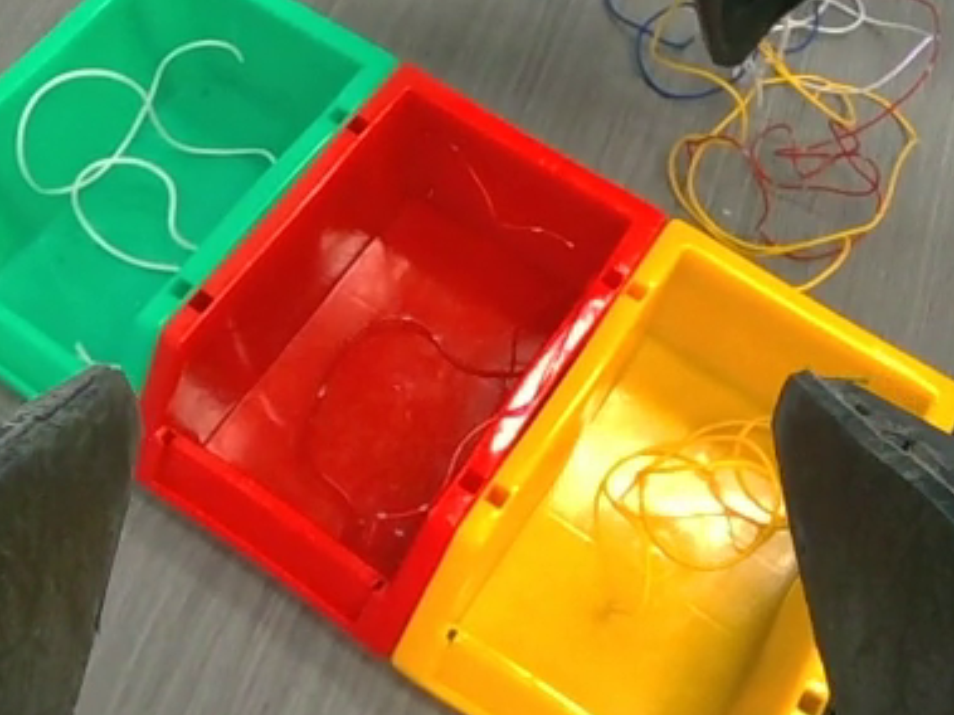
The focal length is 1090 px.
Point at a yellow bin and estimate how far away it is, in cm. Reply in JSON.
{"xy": [630, 660], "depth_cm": 40.1}
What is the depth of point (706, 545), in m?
0.422
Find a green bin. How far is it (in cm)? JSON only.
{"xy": [44, 295], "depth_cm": 45.7}
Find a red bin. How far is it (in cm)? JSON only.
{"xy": [371, 346], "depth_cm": 45.3}
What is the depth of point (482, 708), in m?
0.359
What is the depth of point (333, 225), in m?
0.426
